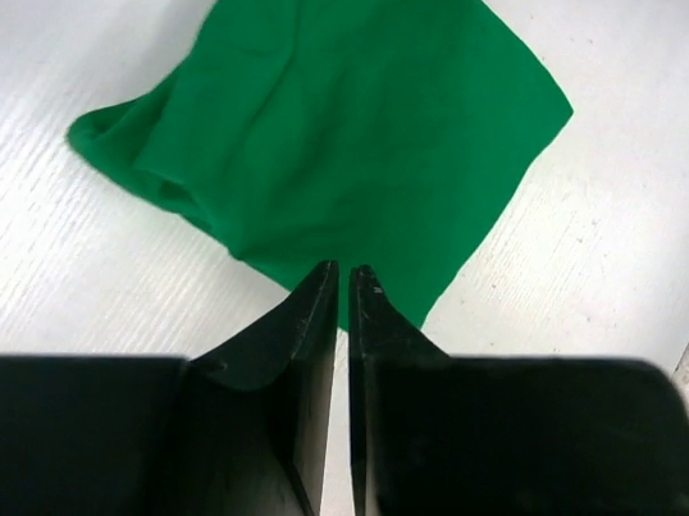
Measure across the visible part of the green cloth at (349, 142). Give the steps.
True size: about 17.3 cm
Endpoints: (213, 8), (468, 258)
Apparent size = sqrt((468 - 213)^2 + (258 - 8)^2) = 357 px
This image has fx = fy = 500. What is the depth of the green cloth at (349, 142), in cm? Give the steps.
Distance from the camera = focal length * true size / apparent size = 500 * 17.3 / 357 = 24.2 cm
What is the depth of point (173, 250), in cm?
26.3
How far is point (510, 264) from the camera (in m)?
0.34
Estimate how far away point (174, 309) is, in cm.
26.6
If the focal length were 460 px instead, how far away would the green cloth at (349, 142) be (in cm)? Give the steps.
Distance from the camera = focal length * true size / apparent size = 460 * 17.3 / 357 = 22.3 cm
